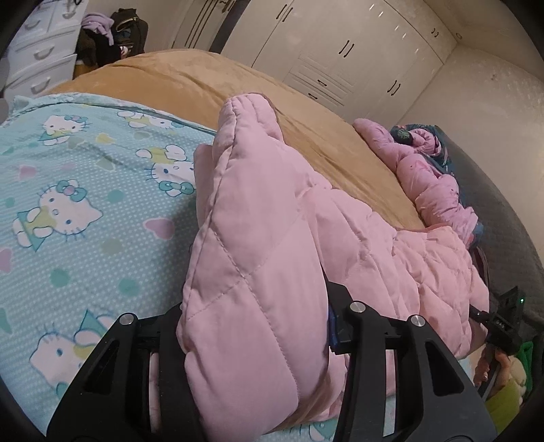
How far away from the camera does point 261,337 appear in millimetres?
66

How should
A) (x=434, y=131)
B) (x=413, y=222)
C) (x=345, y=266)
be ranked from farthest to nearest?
(x=434, y=131) → (x=413, y=222) → (x=345, y=266)

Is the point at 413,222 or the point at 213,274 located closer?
the point at 213,274

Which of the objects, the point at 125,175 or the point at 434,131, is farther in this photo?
the point at 434,131

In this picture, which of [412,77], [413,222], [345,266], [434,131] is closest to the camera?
[345,266]

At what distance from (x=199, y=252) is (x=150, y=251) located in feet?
0.50

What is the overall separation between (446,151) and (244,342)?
170.9 centimetres

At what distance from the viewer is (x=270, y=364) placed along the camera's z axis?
0.206 feet

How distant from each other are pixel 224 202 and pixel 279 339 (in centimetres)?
5.8

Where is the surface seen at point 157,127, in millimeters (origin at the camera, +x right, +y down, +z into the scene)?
(-203, -158, 307)

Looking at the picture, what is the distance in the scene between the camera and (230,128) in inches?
4.52

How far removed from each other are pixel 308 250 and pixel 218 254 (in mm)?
44

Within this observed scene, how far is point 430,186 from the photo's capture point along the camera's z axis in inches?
33.31

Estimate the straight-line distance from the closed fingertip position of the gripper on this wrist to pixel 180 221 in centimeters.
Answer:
15.1

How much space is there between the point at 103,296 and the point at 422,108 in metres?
3.11

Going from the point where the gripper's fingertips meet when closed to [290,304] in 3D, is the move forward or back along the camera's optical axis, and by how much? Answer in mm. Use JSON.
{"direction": "back", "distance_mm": 54}

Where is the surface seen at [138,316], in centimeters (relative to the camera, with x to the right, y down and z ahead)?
(-11.7, 8.7, 14.1)

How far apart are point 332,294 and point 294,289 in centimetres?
2.5

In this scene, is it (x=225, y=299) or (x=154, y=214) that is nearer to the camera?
(x=225, y=299)

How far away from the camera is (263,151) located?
0.366 feet

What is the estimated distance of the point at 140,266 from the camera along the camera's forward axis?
0.565 feet

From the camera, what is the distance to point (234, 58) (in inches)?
70.46

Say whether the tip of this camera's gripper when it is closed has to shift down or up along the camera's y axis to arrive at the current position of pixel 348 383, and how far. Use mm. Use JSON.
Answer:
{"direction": "down", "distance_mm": 17}

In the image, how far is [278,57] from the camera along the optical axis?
179.6cm

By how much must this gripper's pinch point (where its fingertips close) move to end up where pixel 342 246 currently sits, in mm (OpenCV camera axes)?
(47, -15, 2)

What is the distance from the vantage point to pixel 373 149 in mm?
1270

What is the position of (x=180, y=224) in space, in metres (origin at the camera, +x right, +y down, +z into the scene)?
(-0.107, 0.009, 0.230)
